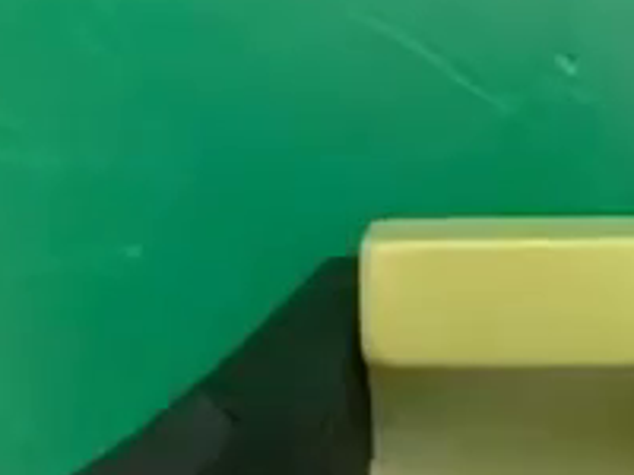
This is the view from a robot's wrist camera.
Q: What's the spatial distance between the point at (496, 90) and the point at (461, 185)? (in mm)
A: 10 mm
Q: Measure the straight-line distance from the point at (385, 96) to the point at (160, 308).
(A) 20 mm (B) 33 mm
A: B
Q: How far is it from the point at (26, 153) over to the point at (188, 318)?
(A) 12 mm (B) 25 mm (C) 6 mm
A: B
